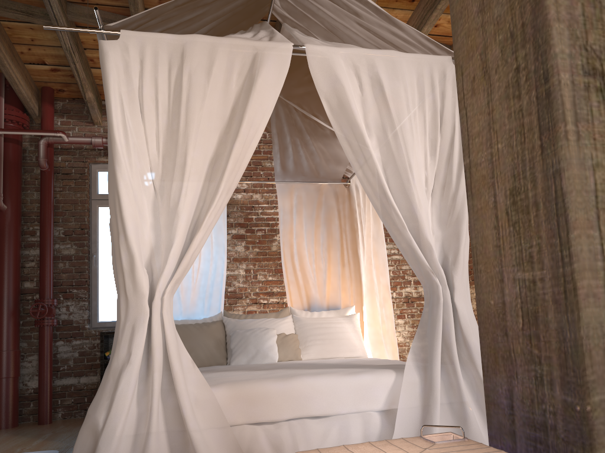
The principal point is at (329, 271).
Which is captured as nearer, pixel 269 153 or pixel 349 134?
pixel 349 134

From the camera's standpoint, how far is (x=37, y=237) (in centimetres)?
536

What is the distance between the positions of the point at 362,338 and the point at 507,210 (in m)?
3.61

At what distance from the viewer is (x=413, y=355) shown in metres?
2.59

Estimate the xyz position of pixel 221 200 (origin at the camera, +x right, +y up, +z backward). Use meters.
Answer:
(-0.48, 0.32, -2.35)

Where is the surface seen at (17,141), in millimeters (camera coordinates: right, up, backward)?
(-3106, 1300, -5195)

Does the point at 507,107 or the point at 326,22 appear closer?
the point at 507,107

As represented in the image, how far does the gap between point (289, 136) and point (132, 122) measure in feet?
7.17

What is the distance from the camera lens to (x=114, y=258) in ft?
7.53

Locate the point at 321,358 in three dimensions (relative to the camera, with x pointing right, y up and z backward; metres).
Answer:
(-0.06, -0.71, -4.24)

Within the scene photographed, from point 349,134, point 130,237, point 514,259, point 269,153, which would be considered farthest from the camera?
point 269,153

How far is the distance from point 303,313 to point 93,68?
3.19 m

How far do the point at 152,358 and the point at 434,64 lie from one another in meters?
1.98

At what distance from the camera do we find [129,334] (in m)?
2.17

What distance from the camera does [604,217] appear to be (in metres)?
0.76

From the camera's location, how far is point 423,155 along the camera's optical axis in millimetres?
2663

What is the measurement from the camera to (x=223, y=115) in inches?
95.3

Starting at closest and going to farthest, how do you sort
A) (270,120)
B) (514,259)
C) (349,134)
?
(514,259), (349,134), (270,120)

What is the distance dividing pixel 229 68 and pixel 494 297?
195cm

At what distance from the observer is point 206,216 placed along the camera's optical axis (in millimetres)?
2292

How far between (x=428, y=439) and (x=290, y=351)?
3.18 meters

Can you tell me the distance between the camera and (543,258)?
0.81 m

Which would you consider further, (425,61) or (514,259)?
(425,61)
